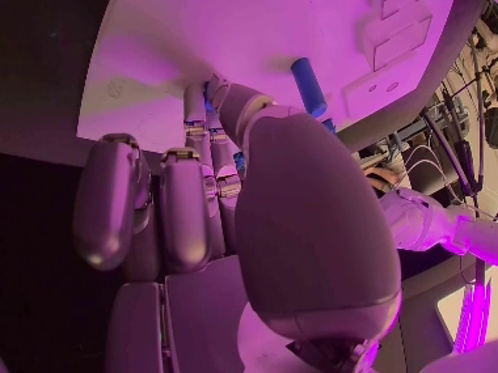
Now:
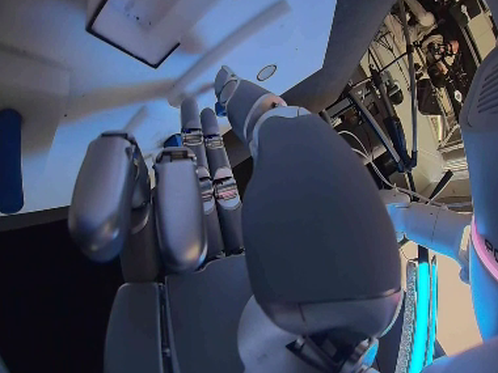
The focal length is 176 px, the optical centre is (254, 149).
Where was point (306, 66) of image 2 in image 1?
[407, 86]
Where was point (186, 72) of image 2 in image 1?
[361, 78]
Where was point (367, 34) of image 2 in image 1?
[446, 65]
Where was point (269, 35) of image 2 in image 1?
[401, 65]
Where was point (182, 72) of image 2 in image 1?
[360, 78]
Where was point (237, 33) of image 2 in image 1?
[391, 62]
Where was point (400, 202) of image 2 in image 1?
[467, 216]
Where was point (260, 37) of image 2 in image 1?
[398, 65]
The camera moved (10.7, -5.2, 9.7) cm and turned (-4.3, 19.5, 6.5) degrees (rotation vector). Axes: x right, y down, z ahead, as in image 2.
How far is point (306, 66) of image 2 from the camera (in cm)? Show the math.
Match in image 1: (407, 86)
Lens distortion: too large to triangulate
Depth by eye ≈ 23.0 cm
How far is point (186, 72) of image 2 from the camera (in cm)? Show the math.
Match in image 1: (361, 78)
Lens distortion: too large to triangulate
Depth by eye ≈ 12.5 cm
